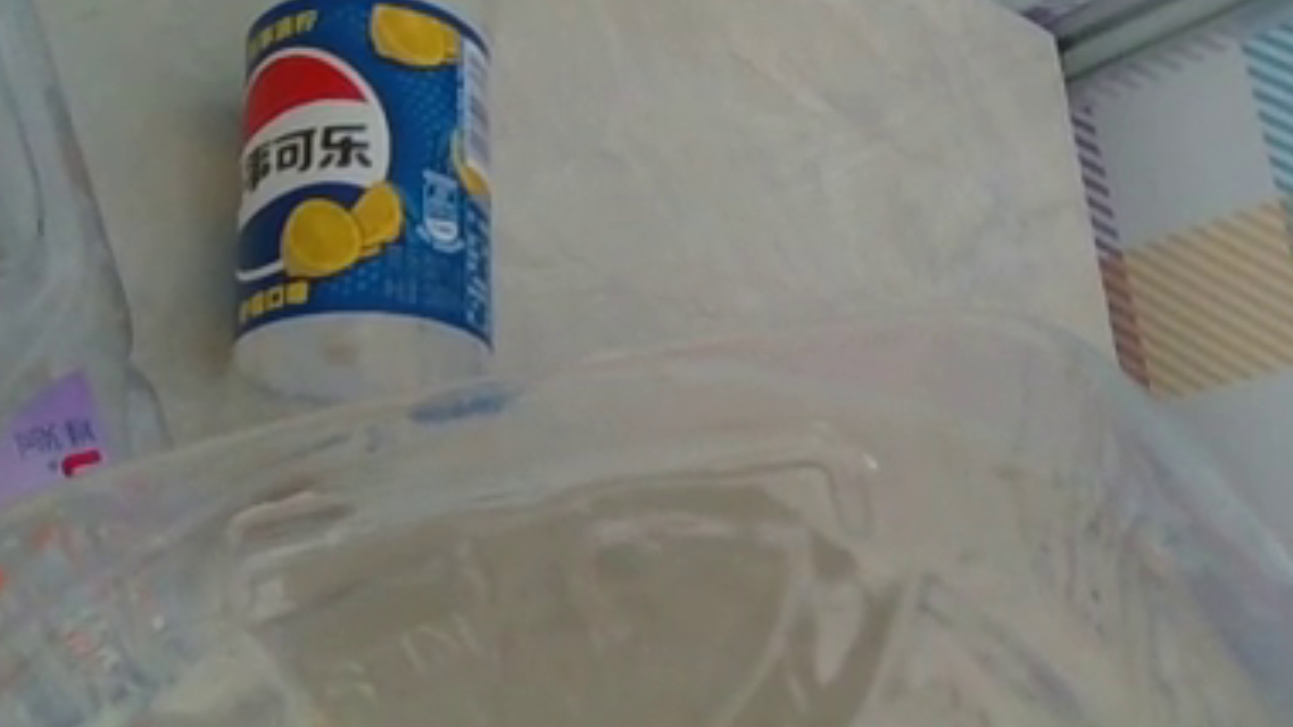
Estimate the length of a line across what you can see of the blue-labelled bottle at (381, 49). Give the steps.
Physical span ≈ 5.3 cm
Opposite edges: (247, 49), (486, 49)
Apparent span = 486 - 247 = 239 px
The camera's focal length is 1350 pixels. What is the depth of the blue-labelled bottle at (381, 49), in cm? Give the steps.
Distance = focal length · physical span / apparent span = 1350 · 5.3 / 239 = 29.9 cm
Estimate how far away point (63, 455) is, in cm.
22.2
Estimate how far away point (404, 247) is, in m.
0.281
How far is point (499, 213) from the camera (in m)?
0.386
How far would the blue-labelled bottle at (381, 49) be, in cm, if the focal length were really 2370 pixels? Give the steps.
Distance = focal length · physical span / apparent span = 2370 · 5.3 / 239 = 52.6 cm
